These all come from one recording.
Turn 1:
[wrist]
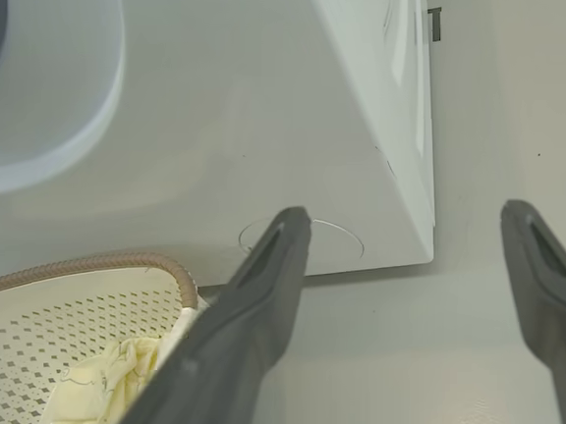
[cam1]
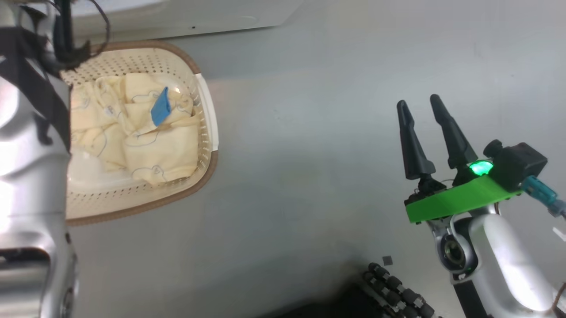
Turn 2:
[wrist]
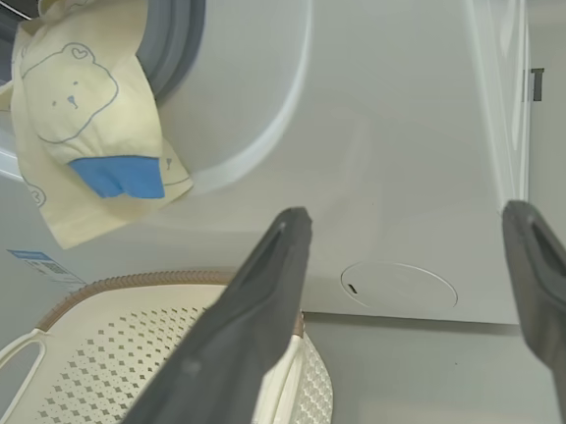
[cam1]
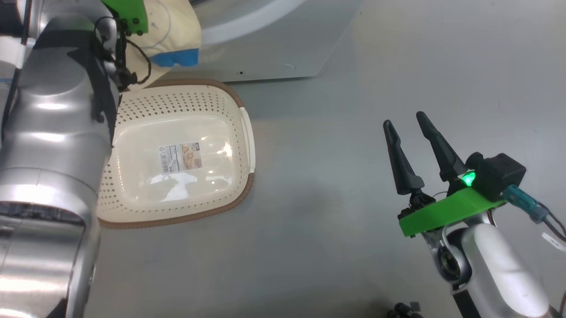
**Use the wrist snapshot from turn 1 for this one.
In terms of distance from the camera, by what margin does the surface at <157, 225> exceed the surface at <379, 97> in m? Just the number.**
0.128

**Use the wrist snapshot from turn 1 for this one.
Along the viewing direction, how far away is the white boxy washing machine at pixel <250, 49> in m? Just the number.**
0.258

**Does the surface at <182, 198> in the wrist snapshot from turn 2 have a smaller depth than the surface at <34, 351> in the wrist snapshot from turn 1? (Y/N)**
Y.

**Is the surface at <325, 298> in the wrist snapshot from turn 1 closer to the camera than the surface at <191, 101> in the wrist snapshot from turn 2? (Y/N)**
N.

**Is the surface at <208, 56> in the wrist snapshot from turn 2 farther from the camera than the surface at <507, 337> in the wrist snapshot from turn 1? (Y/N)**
N.

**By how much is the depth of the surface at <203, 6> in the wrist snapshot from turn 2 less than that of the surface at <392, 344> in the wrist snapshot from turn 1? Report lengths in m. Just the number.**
0.161

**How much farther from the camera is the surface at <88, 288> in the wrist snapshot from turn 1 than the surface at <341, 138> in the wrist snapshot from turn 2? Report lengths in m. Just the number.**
0.192

